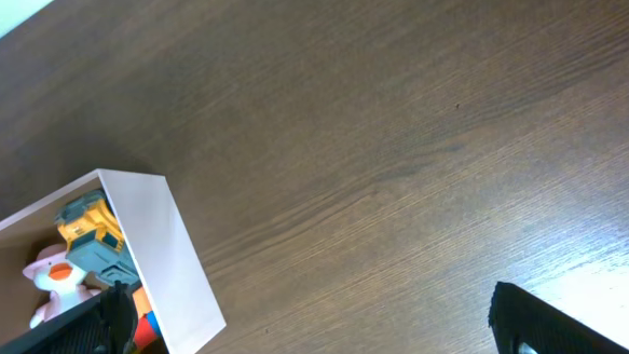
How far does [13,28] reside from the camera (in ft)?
1.49

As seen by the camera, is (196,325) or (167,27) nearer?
(196,325)

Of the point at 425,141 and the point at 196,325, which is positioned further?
the point at 425,141

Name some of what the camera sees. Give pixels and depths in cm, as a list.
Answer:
- container (167,252): 34.1 cm

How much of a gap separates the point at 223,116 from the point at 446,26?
0.26 metres

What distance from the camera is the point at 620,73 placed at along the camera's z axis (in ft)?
1.12

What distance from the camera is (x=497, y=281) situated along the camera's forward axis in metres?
0.35

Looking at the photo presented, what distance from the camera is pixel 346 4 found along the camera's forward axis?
38.7 centimetres

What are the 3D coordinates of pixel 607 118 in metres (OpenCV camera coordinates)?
(0.282, -0.057, 0.341)

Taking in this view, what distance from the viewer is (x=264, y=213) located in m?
0.39

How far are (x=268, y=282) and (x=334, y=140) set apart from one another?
0.556 ft

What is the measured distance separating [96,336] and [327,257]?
0.30 m

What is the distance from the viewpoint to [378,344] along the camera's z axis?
1.176 feet

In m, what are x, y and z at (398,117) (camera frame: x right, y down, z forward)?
(0.088, -0.063, 0.371)

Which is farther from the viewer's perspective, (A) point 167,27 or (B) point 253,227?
(A) point 167,27

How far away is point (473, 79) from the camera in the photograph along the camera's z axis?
36.2 centimetres

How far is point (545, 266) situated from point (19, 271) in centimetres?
55.3

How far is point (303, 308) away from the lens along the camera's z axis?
0.37m
